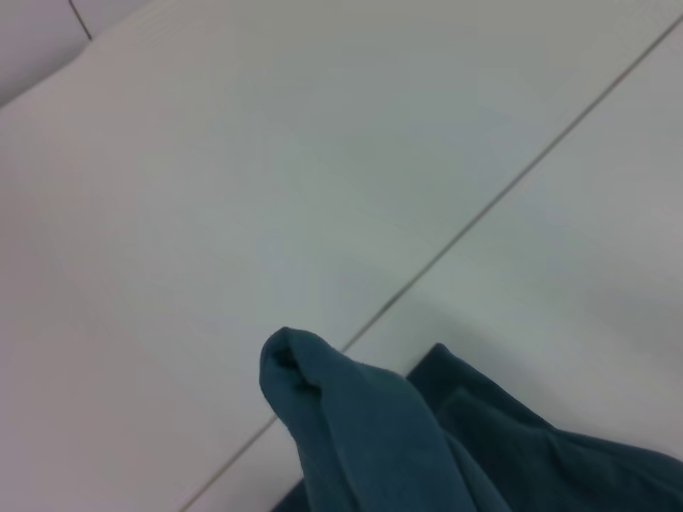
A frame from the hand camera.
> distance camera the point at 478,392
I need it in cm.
Roughly 40.0 centimetres from the viewpoint.
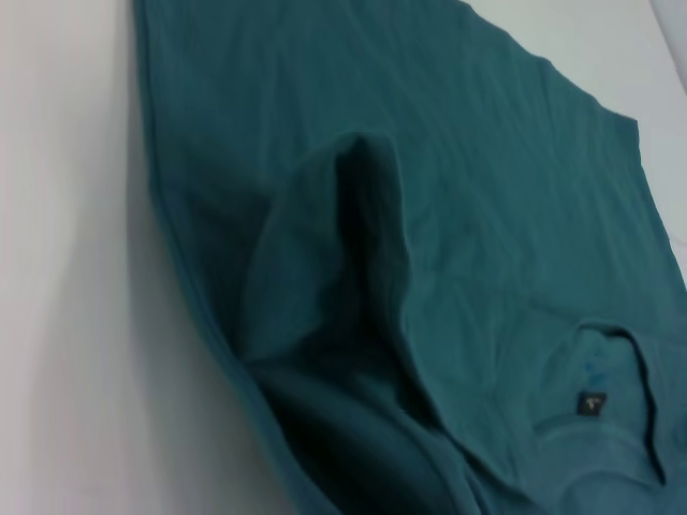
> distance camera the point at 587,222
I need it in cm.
Roughly 49.7 centimetres from the viewpoint.
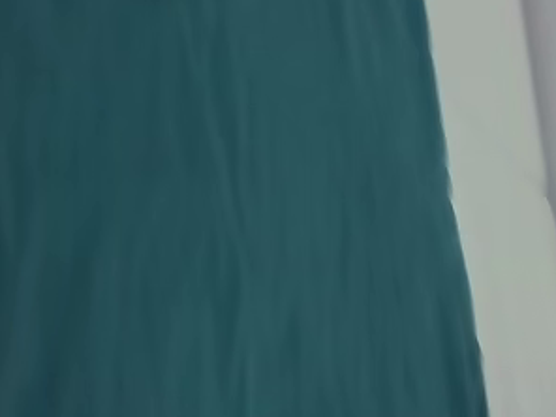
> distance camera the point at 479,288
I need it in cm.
Roughly 68.8 centimetres from the viewpoint.
